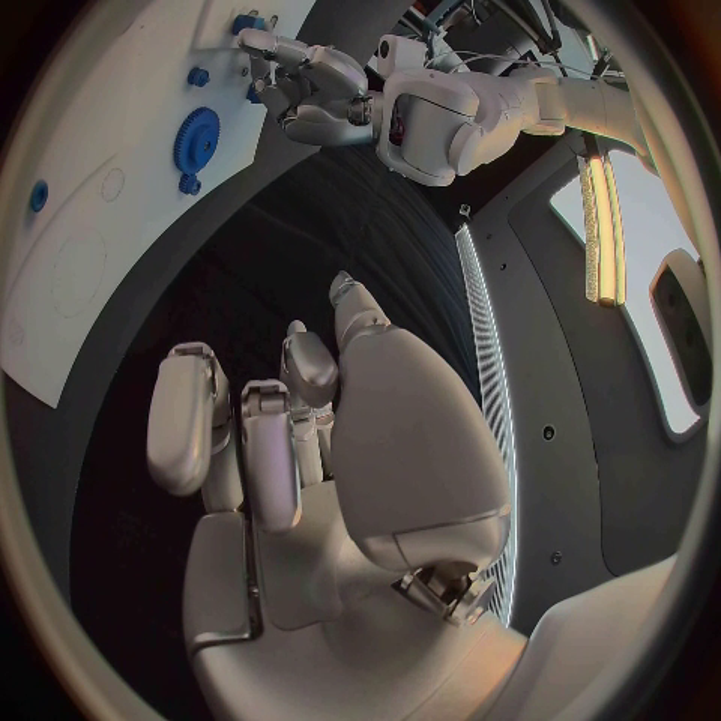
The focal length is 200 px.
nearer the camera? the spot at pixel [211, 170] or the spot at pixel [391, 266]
spot at pixel [211, 170]

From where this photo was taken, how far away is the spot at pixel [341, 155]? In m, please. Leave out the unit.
1.3

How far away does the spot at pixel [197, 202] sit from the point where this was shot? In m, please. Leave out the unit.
0.2

